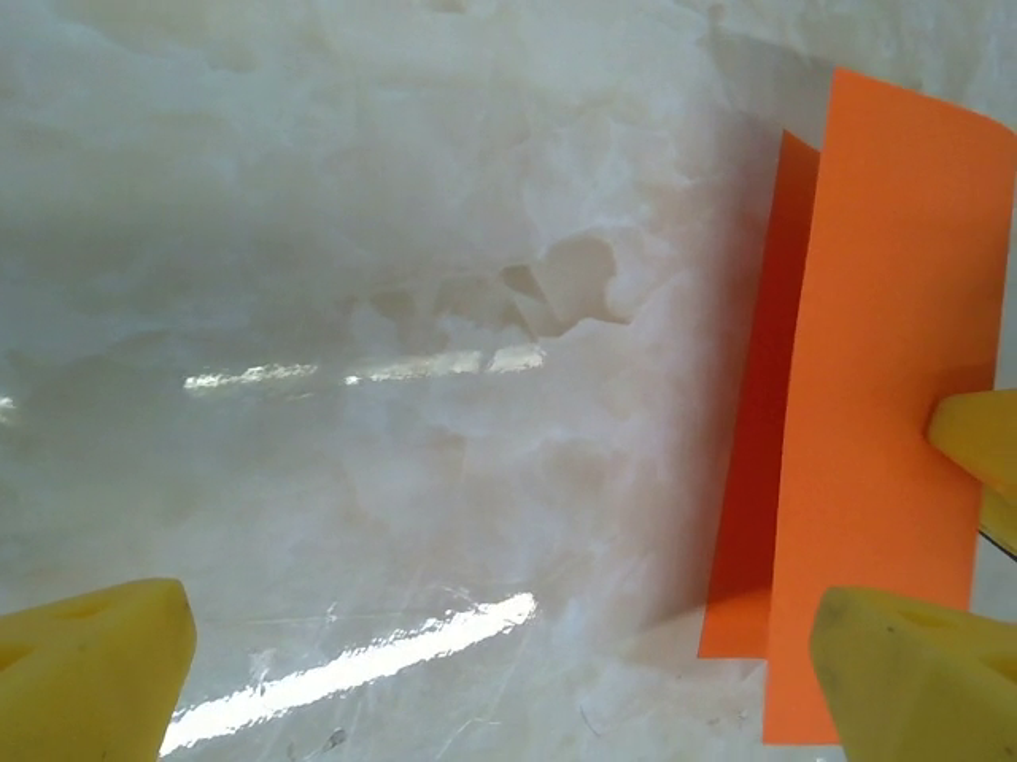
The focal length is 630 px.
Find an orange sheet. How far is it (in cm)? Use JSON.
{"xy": [742, 556], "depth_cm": 21.9}
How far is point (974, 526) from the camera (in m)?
0.18
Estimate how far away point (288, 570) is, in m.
0.14
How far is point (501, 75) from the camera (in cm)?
16.0
